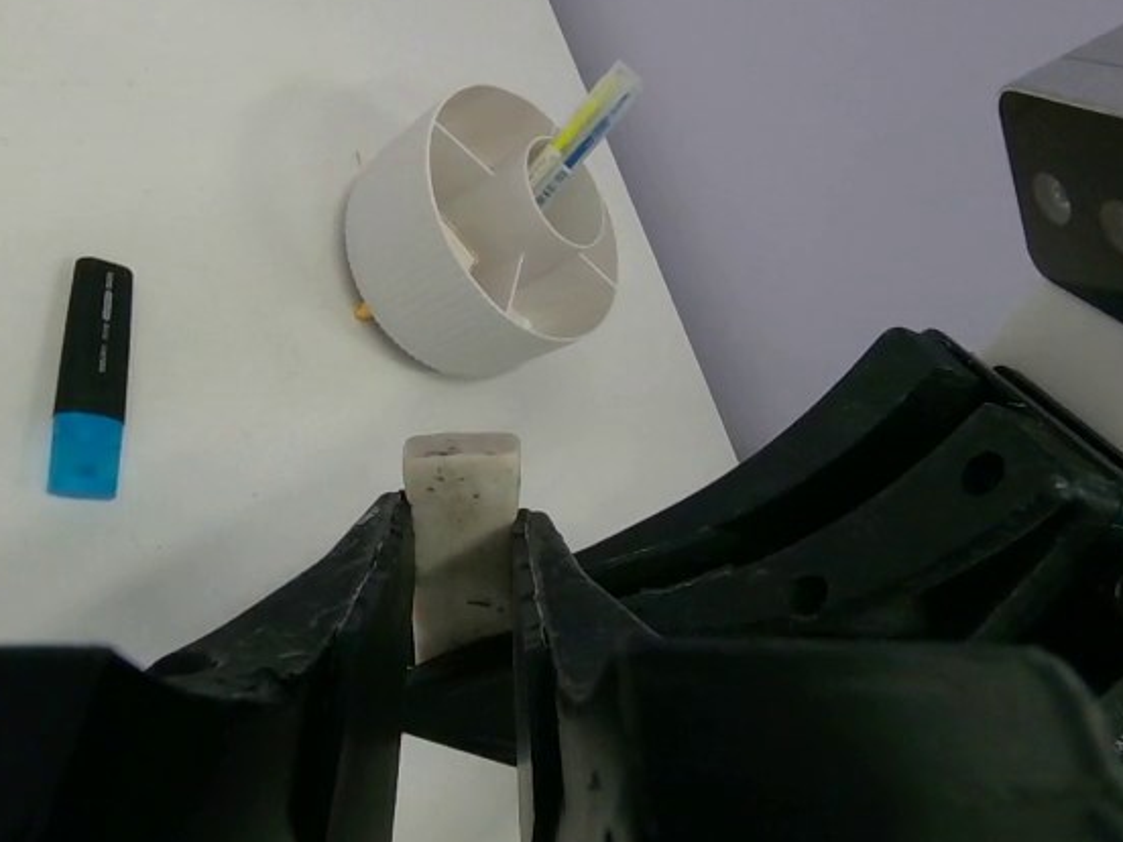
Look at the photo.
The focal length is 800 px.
> What's the 3D distance the leaning yellow-blue pen near [582, 121] to the smudged whitish eraser near [460, 483]?
0.321 meters
> Based on this photo, what's the distance between the round white tub near [432, 304] and the blue-ended black marker near [92, 373]?
0.162 meters
> What depth does the camera see the blue-ended black marker at?
0.327 meters
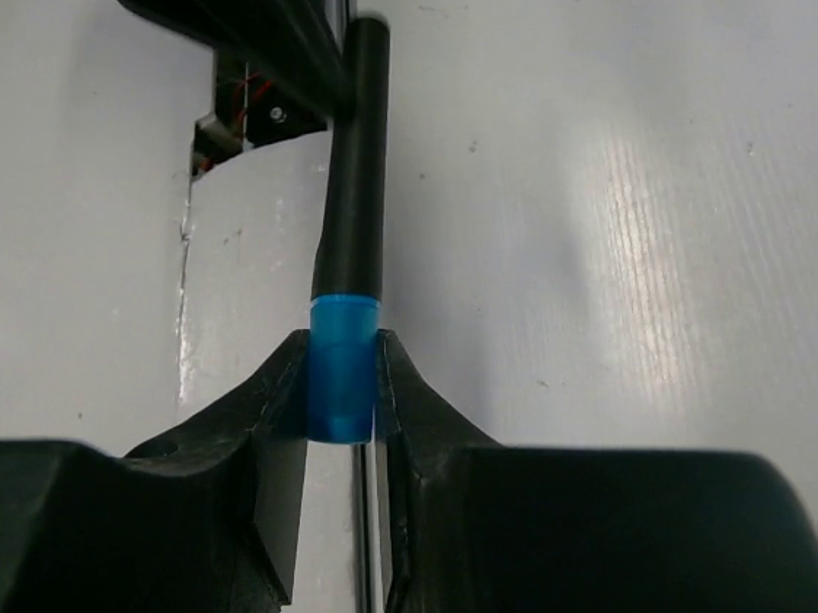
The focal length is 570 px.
> What depth does the camera see the black marker at?
0.145 meters
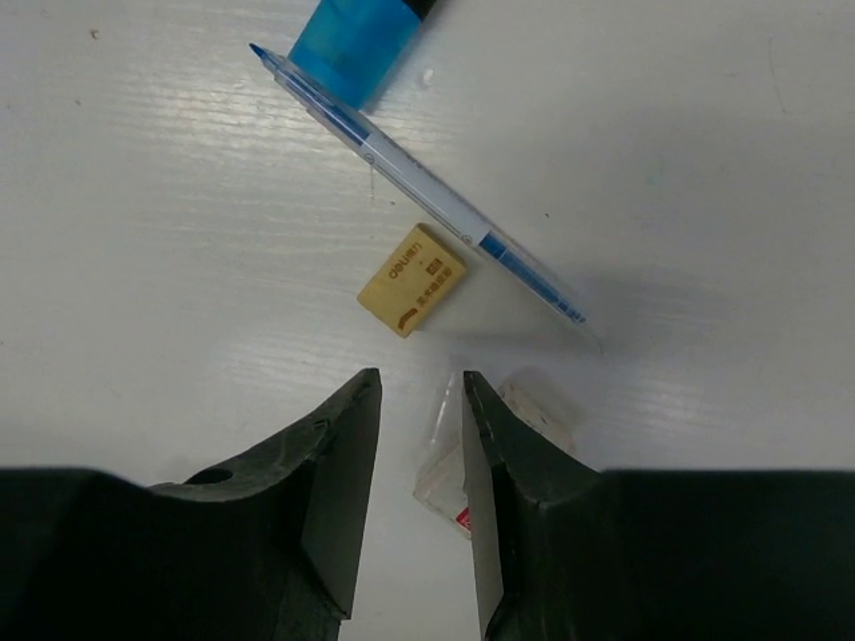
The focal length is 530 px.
> What depth does the camera see the tan eraser at?
0.171 meters
